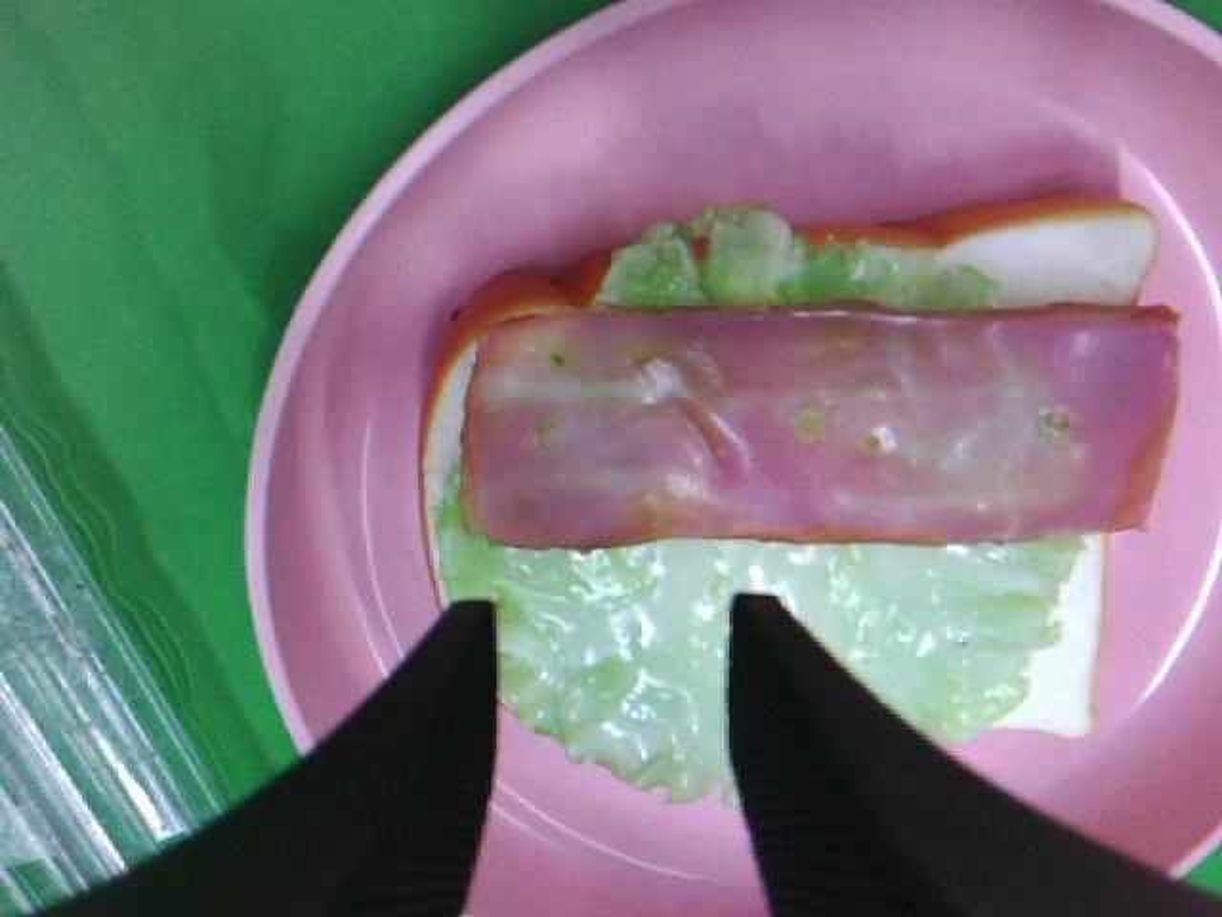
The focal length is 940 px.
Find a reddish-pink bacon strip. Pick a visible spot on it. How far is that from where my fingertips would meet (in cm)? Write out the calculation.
Where the fingertips would meet: at (606, 664), depth ≈ 12.1 cm
Reddish-pink bacon strip: at (846, 421), depth ≈ 15.9 cm
Forward = object depth − fingertip depth = 15.9 − 12.1 = 3.8 cm
Right of the fingertips ≈ 4.0 cm
Down from the fingertips ≈ -3.1 cm
Distance = √(forward² + right² + down²) = √(3.8² + 4.0² + (-3.1)²) = 6.3 cm
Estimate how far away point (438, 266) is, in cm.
16.6
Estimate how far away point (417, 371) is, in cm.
17.6
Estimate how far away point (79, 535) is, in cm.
19.3
